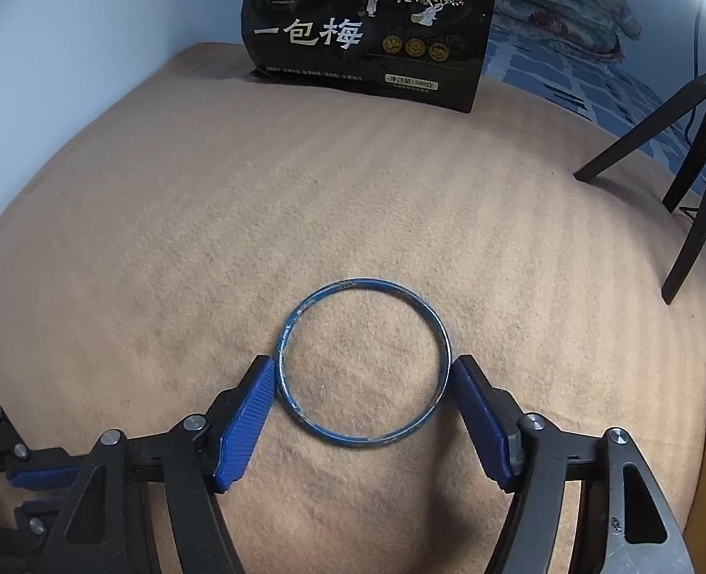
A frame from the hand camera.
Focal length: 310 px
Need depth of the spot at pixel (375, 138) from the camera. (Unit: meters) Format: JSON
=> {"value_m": 0.201}
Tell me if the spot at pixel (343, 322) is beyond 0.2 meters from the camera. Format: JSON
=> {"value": false}
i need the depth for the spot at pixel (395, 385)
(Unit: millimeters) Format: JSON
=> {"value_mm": 115}
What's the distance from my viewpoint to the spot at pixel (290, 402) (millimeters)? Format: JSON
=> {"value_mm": 111}
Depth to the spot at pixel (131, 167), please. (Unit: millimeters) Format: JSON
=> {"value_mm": 200}
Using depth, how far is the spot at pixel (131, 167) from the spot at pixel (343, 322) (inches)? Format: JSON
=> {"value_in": 8.9}
